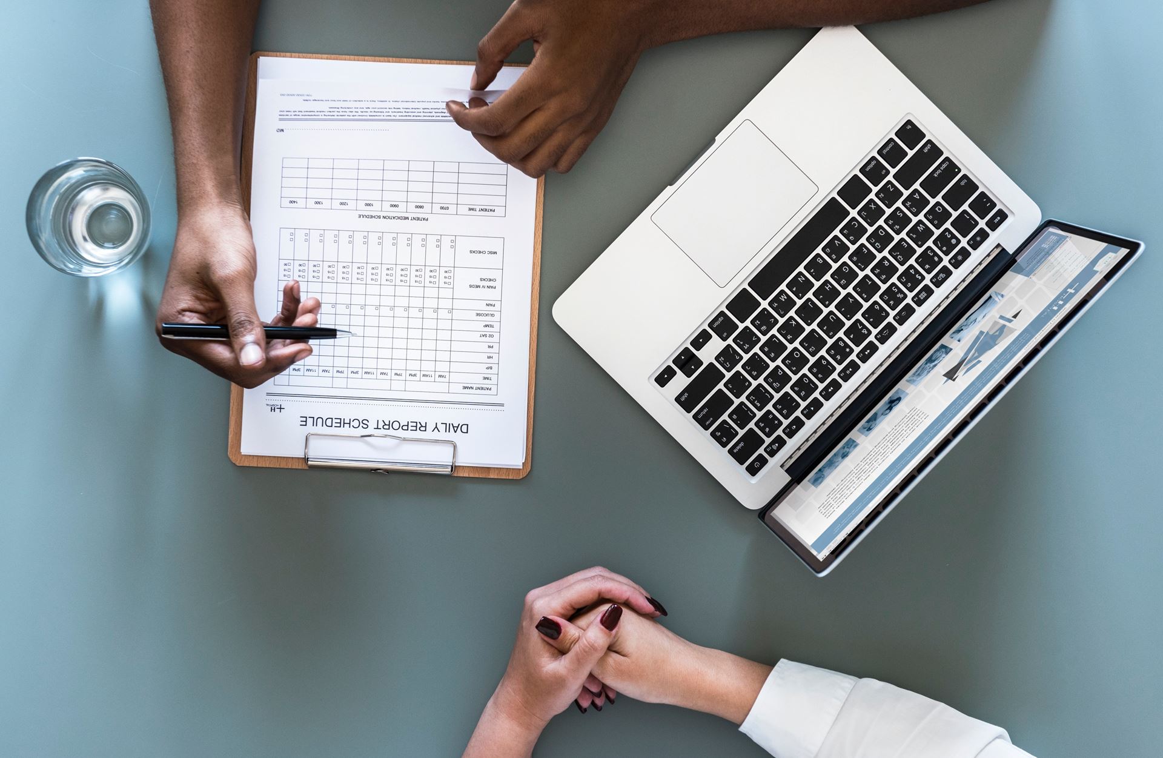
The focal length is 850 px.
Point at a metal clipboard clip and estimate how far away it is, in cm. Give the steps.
Location: (383, 464)
Endpoints: (303, 450), (455, 458)
Apparent size = √((455 - 303)² + (458 - 450)²) = 152 px
True size ≈ 11.9 cm
Depth = focal length · true size / apparent size = 850 · 11.9 / 152 = 66.5 cm
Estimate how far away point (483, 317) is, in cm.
66.3
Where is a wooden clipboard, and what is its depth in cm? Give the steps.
Location: (245, 196)
Endpoints: (286, 53), (453, 474)
Apparent size = √((453 - 286)² + (474 - 53)²) = 453 px
True size ≈ 35.4 cm
Depth = focal length · true size / apparent size = 850 · 35.4 / 453 = 66.4 cm
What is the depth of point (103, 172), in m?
0.653
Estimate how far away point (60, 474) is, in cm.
67.5
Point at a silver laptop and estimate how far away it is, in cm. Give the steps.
Location: (800, 270)
Endpoints: (665, 428), (935, 107)
Apparent size = √((935 - 665)² + (428 - 107)²) = 419 px
True size ≈ 31.3 cm
Depth = focal length · true size / apparent size = 850 · 31.3 / 419 = 63.5 cm
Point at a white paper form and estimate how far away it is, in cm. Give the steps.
Location: (392, 260)
Endpoints: (347, 62), (437, 452)
Apparent size = √((437 - 347)² + (452 - 62)²) = 400 px
True size ≈ 31.1 cm
Depth = focal length · true size / apparent size = 850 · 31.1 / 400 = 66.1 cm
